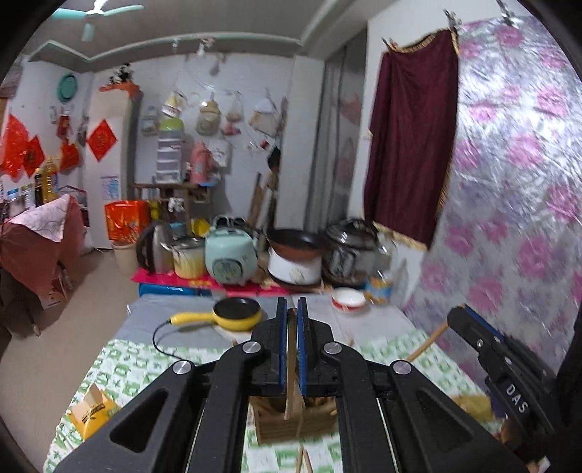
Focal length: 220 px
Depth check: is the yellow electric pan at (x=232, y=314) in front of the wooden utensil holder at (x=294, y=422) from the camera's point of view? Nope
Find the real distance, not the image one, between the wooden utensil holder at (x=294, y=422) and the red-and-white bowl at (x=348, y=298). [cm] 54 centimetres
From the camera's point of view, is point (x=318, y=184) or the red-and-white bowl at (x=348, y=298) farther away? The more distant is point (x=318, y=184).
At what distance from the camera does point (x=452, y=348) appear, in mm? Approximately 557 millimetres.
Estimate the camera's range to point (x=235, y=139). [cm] Somewhere near 208 centimetres.
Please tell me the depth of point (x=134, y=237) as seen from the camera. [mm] It's about 1532 millimetres away.
